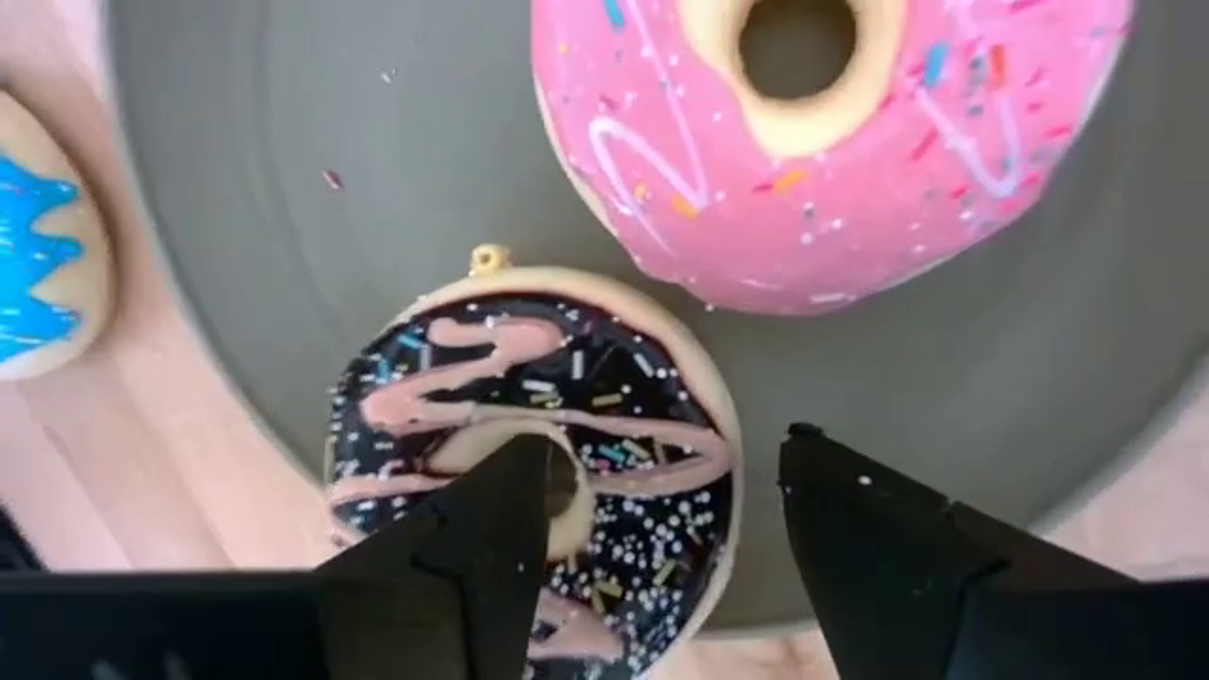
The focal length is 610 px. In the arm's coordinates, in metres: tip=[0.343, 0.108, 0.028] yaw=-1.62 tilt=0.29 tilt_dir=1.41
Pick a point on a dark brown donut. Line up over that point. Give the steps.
Dark brown donut: at (652, 520)
Going straight down, the gripper lands at: (668, 445)
Gap right in the picture ≈ 0.000 m
Gap up in the picture ≈ -0.008 m
Picture right, in the arm's axes = (cos(yaw), sin(yaw)) = (cos(-1.62), sin(-1.62)) = (-0.049, -0.999)
Picture up, in the arm's axes = (-sin(yaw), cos(yaw)) = (0.999, -0.049)
Move = gap right × picture right + gap up × picture up = 0.000 × (-0.049, -0.999) + (-0.008) × (0.999, -0.049) = (-0.008, 0.000) m
Goal = tip + move = (0.343, 0.108) + (-0.008, 0.000) = (0.335, 0.108) m
Distance to move = √((-0.008)² + 0.000²) = 0.008 m
Lined up before the move (within 0.02 m)? 0.008 < 0.02, so yes
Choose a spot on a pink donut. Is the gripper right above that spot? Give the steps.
Pink donut: at (832, 121)
Going straight down, the gripper lands at: (668, 445)
Gap right in the picture ≈ 0.022 m
Gap up in the picture ≈ 0.054 m
Picture right, in the arm's axes = (cos(yaw), sin(yaw)) = (cos(-1.62), sin(-1.62)) = (-0.049, -0.999)
Picture up, in the arm's axes = (-sin(yaw), cos(yaw)) = (0.999, -0.049)
Move = gap right × picture right + gap up × picture up = 0.022 × (-0.049, -0.999) + 0.054 × (0.999, -0.049) = (0.053, -0.025) m
Goal = tip + move = (0.343, 0.108) + (0.053, -0.025) = (0.396, 0.083) m
Distance to move = √(0.053² + (-0.025)²) = 0.059 m
Lined up (within 0.02 m)? 0.059 ≥ 0.02, so no
